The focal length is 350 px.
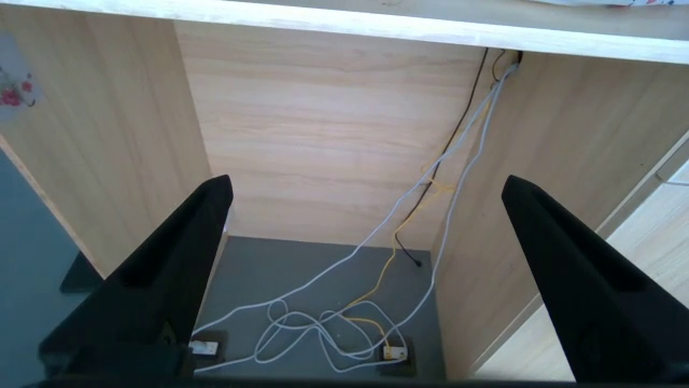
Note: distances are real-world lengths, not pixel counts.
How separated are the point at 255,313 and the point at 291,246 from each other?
27.3 cm

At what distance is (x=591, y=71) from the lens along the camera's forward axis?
1.833 ft

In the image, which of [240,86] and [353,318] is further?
[353,318]

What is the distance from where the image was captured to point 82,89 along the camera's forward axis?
535 millimetres

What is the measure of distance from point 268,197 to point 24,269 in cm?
87.3

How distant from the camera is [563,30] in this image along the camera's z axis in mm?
266

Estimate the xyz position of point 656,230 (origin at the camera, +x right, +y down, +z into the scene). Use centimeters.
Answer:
(42.3, 3.4, 48.5)

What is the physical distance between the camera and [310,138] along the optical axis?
1.01m

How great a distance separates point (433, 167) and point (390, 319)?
51.0 cm

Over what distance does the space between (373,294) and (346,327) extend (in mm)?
144

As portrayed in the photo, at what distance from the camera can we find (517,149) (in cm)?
76.1

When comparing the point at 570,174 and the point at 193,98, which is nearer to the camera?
the point at 570,174

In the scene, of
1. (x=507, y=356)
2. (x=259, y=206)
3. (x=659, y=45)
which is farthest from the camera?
(x=259, y=206)

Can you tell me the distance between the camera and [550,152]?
2.121 ft

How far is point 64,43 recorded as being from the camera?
49.5cm

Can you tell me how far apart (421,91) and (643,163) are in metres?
0.53

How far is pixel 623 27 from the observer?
271mm

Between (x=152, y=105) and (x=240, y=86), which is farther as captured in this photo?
(x=240, y=86)

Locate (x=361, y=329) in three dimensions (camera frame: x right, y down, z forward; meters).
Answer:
(0.056, 0.399, 1.149)

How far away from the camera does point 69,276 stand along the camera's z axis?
121.4 centimetres

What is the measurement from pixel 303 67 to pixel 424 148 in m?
0.40

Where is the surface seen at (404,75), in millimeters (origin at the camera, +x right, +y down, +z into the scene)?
(147, -312, 868)

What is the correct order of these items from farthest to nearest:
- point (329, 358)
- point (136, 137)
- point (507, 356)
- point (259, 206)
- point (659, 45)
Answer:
1. point (259, 206)
2. point (329, 358)
3. point (507, 356)
4. point (136, 137)
5. point (659, 45)
